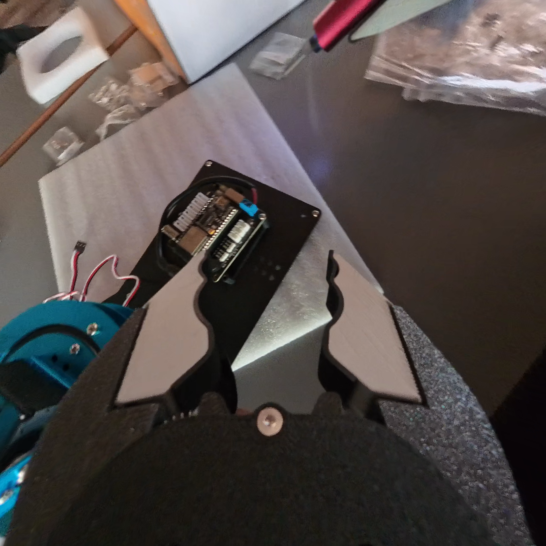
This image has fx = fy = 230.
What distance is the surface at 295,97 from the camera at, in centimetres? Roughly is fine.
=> 24
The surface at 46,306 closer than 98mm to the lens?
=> no
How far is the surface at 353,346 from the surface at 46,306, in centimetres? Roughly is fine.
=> 18
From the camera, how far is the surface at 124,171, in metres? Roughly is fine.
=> 0.26
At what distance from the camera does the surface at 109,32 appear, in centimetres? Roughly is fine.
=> 34
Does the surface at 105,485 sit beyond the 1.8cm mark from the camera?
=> yes
